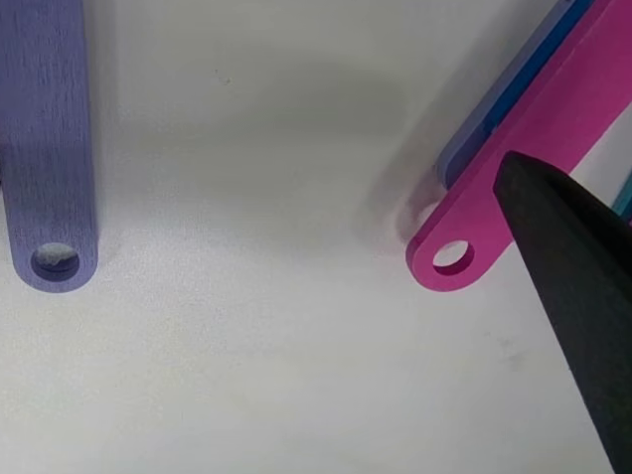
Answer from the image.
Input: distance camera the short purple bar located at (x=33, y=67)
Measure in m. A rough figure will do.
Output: Maybe 0.10 meters.
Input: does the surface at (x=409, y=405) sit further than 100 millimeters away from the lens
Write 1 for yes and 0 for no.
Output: 1
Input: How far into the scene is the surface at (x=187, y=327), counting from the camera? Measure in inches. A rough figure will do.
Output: 6 inches or so.
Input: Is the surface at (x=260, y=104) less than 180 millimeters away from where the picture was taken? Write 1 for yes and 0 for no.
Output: 1
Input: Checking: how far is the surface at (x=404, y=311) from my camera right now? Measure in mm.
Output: About 171 millimeters from the camera.
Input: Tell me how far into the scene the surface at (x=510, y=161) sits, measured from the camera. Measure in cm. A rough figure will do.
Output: Its depth is about 12 centimeters.
